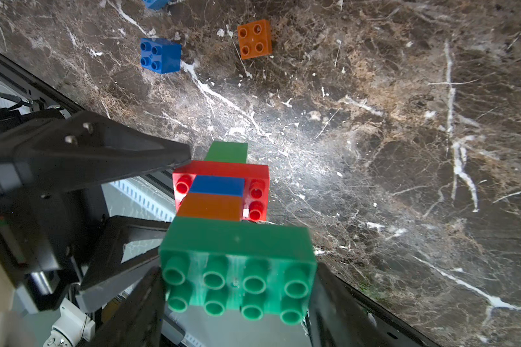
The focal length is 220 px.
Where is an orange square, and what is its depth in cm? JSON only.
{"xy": [255, 39], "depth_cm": 23.1}
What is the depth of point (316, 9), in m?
0.22
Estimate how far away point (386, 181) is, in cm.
25.7
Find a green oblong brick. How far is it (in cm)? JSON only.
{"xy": [237, 262], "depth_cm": 8.5}
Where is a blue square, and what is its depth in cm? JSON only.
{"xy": [160, 56], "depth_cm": 25.9}
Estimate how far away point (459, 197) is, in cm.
23.6
